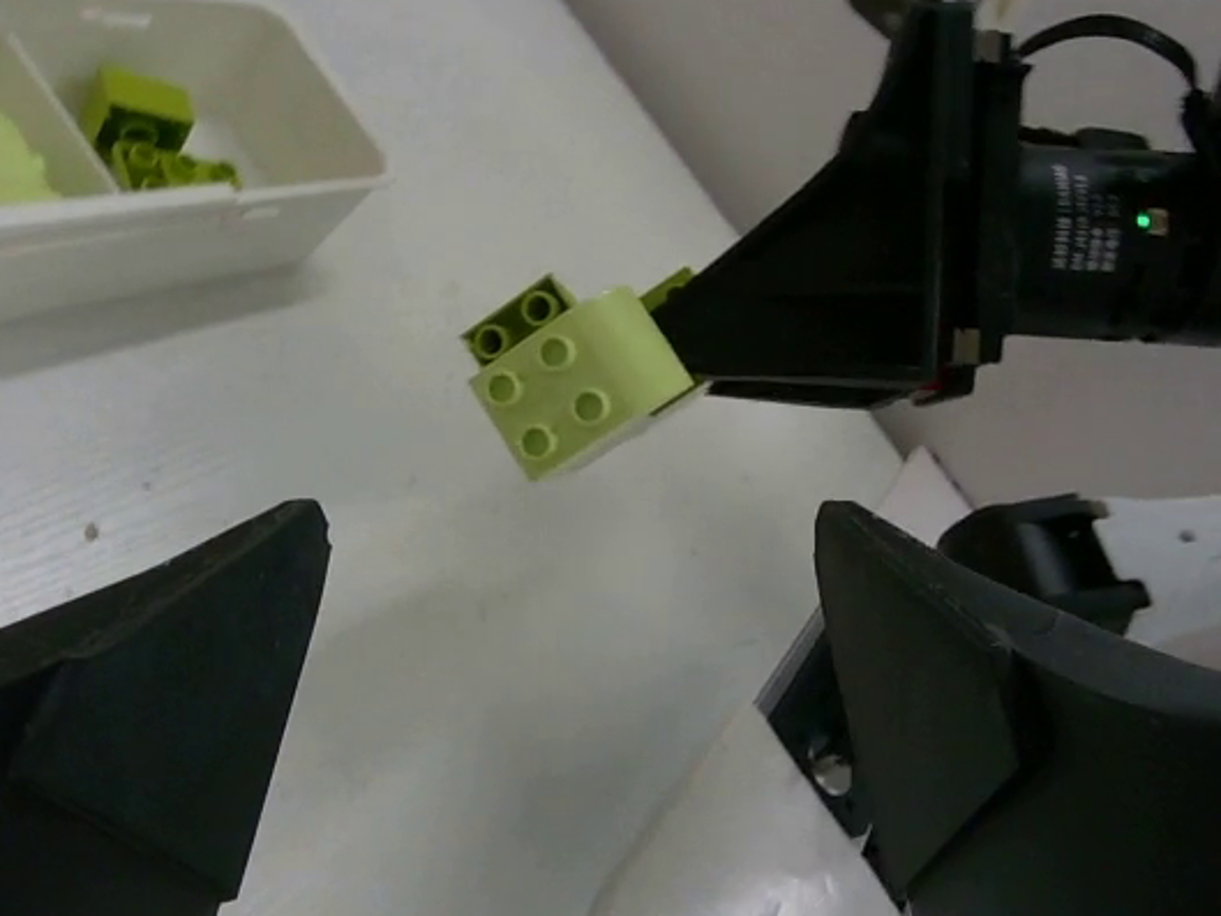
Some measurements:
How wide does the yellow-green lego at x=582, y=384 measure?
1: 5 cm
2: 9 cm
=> 1: 5 cm
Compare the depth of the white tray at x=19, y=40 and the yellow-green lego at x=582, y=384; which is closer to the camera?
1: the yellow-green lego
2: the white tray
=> 1: the yellow-green lego
